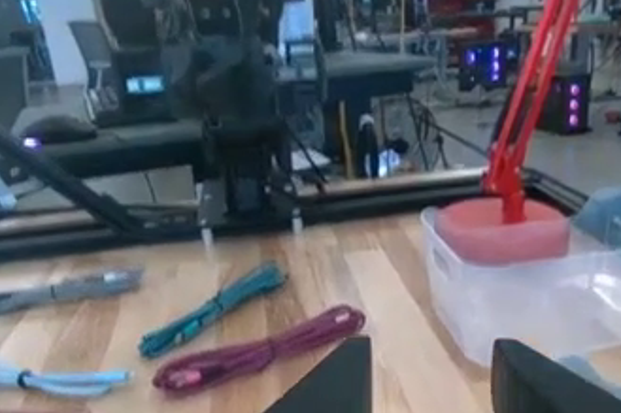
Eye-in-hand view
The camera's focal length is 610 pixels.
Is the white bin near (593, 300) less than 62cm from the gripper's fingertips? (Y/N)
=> Y
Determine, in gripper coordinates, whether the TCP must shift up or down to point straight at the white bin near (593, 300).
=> down
